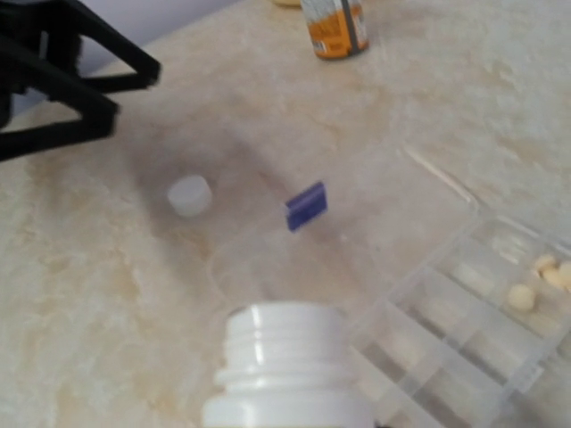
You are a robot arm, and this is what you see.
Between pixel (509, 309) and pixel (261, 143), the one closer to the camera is pixel (509, 309).
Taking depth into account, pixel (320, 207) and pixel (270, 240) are 4.1 cm apart.
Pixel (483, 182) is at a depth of 24.8 cm.
